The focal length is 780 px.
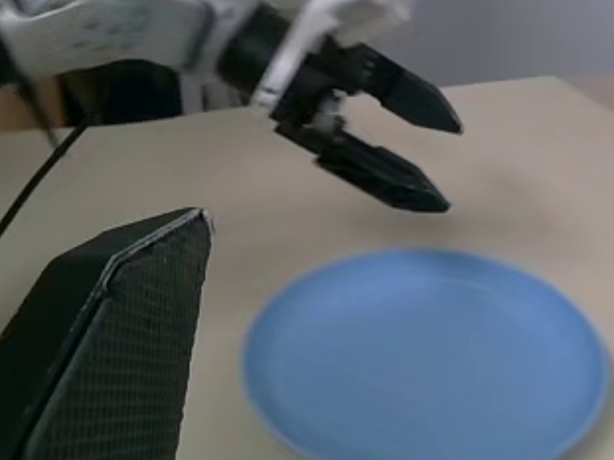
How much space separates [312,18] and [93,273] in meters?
0.348

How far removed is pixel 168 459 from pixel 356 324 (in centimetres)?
36.7

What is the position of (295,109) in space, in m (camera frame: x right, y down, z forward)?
(-0.006, -0.066, 0.425)

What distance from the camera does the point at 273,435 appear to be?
40.0 centimetres

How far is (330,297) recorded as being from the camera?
1.522 feet

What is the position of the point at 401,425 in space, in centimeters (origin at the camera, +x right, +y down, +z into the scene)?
(4.6, 9.4, 38.1)

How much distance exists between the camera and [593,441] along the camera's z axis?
1.228ft

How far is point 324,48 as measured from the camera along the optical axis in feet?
1.363

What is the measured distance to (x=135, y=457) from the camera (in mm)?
79

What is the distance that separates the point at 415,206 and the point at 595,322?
0.130 m

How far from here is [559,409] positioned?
1.242 feet

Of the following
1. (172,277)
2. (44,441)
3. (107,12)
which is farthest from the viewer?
(107,12)

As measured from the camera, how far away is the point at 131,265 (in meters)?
0.080

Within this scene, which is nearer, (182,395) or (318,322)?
(182,395)

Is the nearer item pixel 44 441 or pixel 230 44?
pixel 44 441

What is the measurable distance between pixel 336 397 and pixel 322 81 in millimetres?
166

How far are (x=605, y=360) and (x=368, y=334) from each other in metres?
0.131

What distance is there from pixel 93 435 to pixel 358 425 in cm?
32.3

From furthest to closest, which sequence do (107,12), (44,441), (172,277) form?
(107,12) > (172,277) > (44,441)

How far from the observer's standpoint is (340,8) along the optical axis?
1.301ft

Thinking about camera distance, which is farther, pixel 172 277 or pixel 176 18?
pixel 176 18

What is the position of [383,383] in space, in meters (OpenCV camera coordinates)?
(0.041, 0.080, 0.409)

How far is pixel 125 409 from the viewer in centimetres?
7.7
